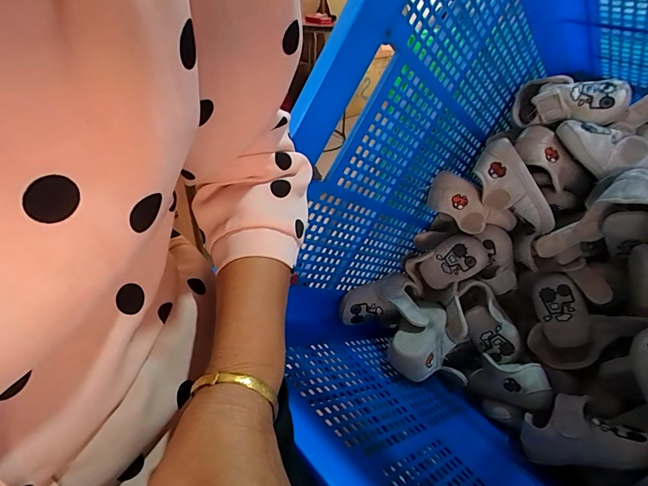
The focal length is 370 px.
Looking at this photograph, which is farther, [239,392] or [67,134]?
[239,392]

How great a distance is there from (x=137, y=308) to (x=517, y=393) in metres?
0.534

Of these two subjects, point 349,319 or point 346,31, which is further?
point 349,319

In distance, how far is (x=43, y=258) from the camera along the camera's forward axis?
5.52 inches

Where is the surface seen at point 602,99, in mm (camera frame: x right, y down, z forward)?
(389, -199, 521)

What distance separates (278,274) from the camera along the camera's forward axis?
0.874 ft

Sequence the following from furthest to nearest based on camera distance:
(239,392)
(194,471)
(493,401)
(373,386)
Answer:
(493,401)
(373,386)
(239,392)
(194,471)

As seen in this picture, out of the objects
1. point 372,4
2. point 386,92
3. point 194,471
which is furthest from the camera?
point 386,92

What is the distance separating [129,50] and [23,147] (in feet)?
0.162

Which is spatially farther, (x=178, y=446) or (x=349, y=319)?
(x=349, y=319)

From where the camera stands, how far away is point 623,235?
19.81 inches

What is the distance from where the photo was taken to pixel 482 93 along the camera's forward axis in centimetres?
55.5

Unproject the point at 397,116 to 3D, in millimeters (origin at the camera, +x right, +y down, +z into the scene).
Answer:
(91, -156, 465)

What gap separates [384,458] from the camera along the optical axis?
0.367 metres

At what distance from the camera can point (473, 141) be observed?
0.608m

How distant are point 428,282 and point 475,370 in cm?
15.8

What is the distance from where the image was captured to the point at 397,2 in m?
0.381

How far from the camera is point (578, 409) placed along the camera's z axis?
18.58 inches

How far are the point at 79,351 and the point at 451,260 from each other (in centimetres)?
52.3

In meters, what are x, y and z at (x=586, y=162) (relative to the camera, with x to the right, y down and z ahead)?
(0.366, -0.112, 0.519)

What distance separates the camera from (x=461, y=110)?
1.799 feet

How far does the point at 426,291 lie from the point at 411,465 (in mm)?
313

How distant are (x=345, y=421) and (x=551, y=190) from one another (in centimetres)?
43.2
